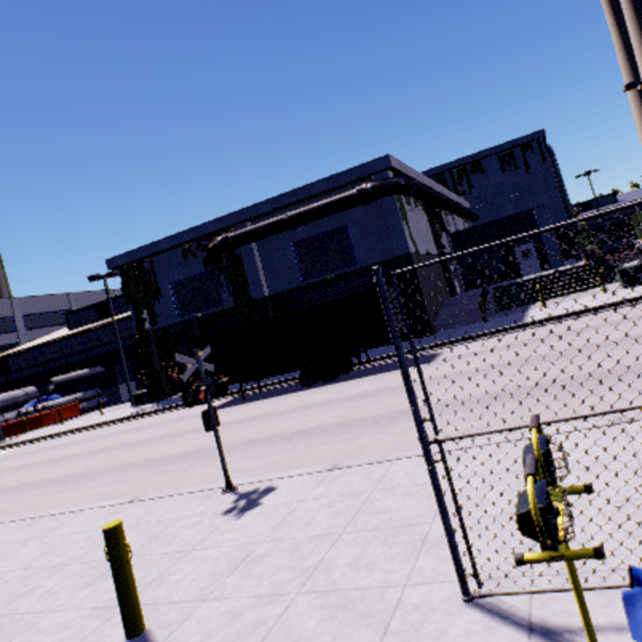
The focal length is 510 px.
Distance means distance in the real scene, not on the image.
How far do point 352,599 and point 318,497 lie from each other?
323 centimetres

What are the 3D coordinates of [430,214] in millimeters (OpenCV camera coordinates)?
(8470, -8255, 37823)

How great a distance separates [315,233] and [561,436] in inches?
993

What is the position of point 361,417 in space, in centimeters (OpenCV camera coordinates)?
(122, 262, 1483)

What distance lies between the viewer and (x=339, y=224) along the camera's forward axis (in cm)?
3102

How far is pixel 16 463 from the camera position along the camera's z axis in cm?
2772

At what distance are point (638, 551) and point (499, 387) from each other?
29.5ft

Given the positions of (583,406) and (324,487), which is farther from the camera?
(583,406)

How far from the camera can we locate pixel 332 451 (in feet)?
40.3

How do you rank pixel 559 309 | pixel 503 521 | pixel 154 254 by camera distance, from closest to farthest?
pixel 503 521 < pixel 559 309 < pixel 154 254

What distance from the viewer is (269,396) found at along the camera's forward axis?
82.7 feet

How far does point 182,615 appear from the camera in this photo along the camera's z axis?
20.9ft

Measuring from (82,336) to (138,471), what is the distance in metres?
41.5

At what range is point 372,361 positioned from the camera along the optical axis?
26.1 m

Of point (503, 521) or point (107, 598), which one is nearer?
point (503, 521)

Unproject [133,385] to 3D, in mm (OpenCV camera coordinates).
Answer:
(-18303, 5942, 53829)

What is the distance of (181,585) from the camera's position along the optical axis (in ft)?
23.5

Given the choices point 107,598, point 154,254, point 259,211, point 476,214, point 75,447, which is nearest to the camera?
point 107,598

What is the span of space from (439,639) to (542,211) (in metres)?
39.0

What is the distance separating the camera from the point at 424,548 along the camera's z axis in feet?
19.8

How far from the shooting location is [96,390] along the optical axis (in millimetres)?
52676

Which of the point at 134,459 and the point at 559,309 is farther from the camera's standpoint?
the point at 559,309

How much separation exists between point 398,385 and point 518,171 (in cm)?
4420
